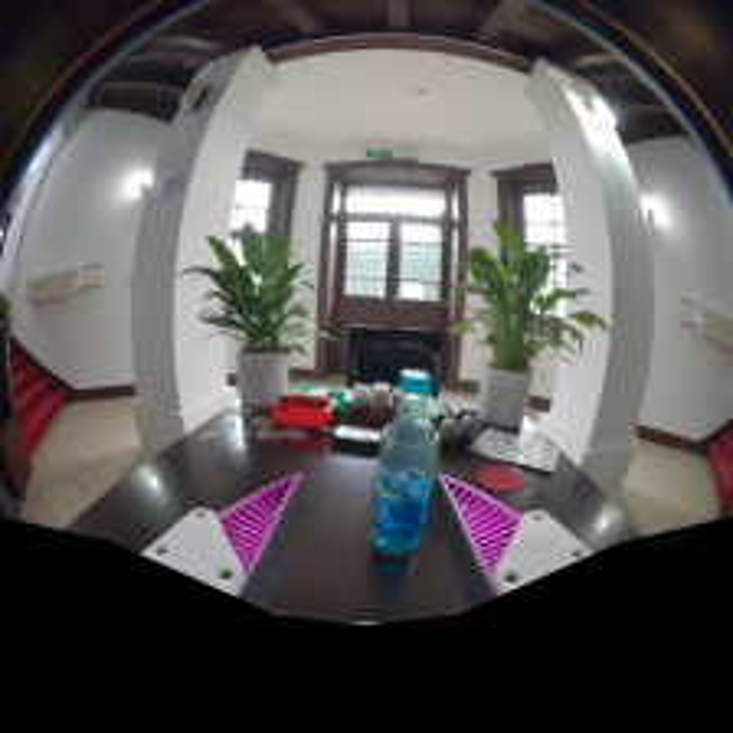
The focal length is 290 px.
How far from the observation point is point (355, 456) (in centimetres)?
56.5

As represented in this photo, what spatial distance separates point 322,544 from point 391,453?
0.177 m

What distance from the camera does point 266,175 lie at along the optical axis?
3214mm

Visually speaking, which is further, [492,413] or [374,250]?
[374,250]

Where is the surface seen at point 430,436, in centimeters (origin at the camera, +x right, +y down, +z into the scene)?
(6.0, 6.9, 26.5)

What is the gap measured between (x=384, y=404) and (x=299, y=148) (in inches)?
163.27

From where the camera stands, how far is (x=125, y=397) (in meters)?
2.573

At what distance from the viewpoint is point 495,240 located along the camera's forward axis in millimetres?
3248

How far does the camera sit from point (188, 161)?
1.019 meters

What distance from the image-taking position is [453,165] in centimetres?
303.6

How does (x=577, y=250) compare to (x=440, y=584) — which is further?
(x=577, y=250)

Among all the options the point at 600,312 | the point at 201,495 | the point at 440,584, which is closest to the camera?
the point at 440,584

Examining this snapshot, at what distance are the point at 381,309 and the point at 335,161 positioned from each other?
2.241 metres

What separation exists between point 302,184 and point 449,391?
3.503m

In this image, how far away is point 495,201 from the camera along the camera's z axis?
310.3cm

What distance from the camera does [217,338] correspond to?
1596mm

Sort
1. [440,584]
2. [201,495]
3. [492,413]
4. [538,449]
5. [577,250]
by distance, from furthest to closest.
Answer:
[577,250]
[492,413]
[538,449]
[201,495]
[440,584]

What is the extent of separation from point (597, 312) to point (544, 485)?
113.0 centimetres

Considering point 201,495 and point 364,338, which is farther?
point 364,338

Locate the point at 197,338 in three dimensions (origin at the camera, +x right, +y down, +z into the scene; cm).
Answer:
(-96.6, -14.9, 141.2)

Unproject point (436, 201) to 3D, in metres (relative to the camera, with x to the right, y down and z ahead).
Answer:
(0.970, -2.319, 3.496)

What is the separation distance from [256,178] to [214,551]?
4.341m

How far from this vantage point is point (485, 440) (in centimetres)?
63.2
